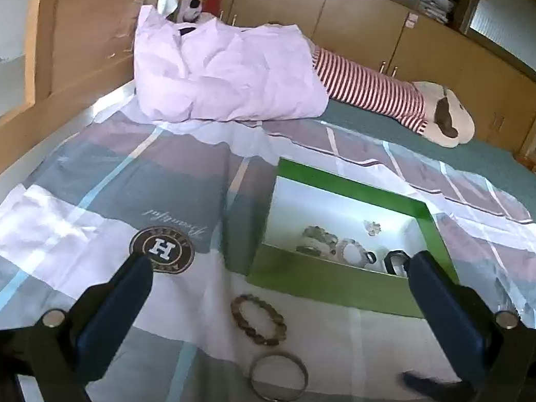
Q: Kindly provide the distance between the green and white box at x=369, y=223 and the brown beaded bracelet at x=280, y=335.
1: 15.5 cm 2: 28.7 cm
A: 2: 28.7 cm
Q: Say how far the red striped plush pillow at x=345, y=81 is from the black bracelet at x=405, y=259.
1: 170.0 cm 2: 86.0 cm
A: 2: 86.0 cm
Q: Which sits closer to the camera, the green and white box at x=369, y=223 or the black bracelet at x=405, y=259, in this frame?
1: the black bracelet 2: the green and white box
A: 1: the black bracelet
